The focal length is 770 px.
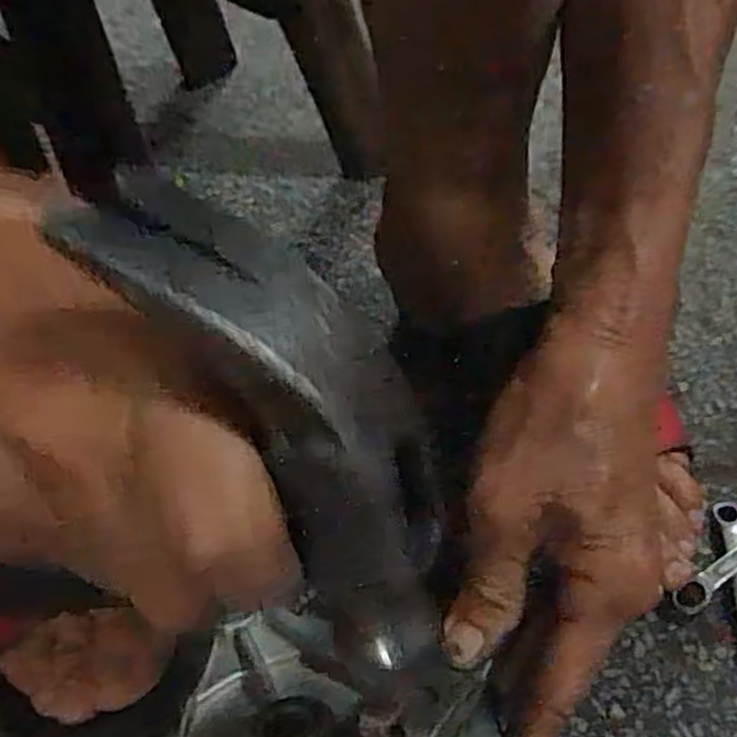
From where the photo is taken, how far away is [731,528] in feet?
1.01

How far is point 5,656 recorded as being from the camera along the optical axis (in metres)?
0.28

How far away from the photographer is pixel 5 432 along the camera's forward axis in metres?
0.16

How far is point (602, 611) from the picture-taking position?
0.21 meters

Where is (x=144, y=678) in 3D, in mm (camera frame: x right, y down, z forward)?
(-73, 103, 253)

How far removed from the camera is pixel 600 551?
21.1 cm

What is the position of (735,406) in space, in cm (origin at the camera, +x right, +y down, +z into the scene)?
(18.1, 1.8, 36.2)

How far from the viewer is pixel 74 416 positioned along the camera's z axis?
0.16 meters

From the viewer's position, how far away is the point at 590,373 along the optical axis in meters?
0.22

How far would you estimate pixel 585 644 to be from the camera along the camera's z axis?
0.21 m

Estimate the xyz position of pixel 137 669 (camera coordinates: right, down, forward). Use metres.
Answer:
(-0.076, 0.101, 0.255)

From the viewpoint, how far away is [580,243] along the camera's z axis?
24.5 centimetres
